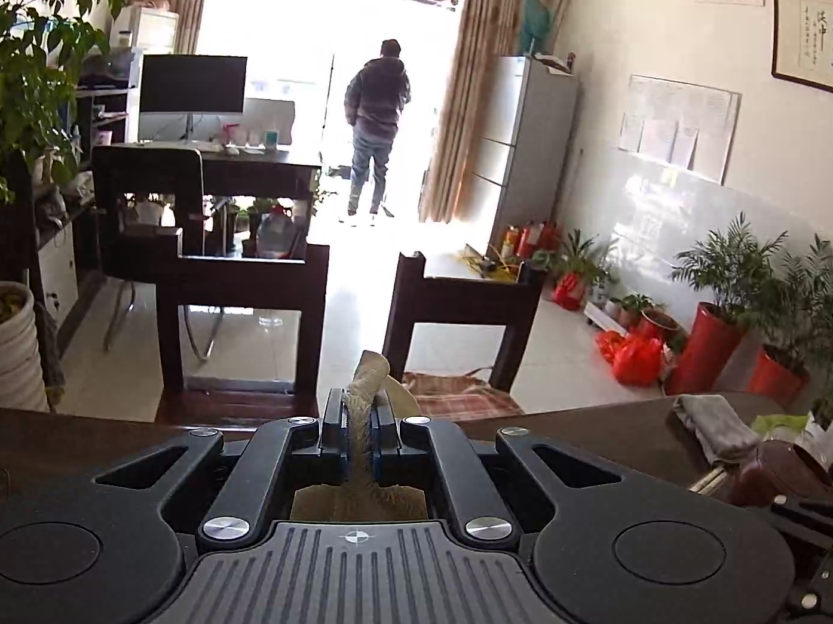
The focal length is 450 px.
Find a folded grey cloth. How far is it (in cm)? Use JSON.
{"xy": [716, 427], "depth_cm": 62.6}
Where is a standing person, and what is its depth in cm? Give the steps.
Location: (376, 121)
Edge pixels: (346, 120), (396, 134)
Apparent span = sqrt((396 - 346)^2 + (134 - 120)^2) = 52 px
True span ≈ 42.0 cm
Depth = focal length * true span / apparent span = 450 * 42.0 / 52 = 363.5 cm
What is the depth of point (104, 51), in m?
1.107
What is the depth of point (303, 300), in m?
1.034
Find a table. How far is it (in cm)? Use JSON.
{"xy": [42, 442], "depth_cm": 46.1}
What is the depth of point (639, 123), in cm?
257.5
